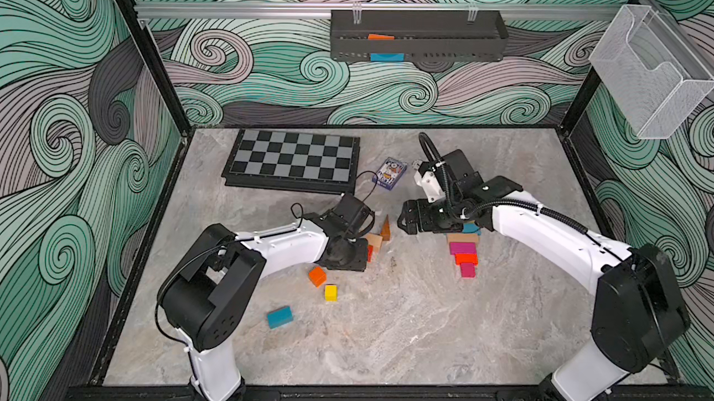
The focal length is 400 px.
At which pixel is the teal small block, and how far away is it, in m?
(282, 316), 0.868 m
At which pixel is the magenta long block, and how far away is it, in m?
(454, 248), 0.963 m
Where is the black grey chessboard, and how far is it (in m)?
(261, 159), 1.102 m
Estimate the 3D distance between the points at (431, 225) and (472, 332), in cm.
26.7
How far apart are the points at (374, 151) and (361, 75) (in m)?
0.224
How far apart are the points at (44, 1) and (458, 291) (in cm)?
100.0
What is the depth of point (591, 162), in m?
1.157
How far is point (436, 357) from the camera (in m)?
0.819
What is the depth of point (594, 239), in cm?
50.6
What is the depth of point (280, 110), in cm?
122.9
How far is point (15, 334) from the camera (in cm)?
65.9
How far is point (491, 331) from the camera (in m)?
0.850
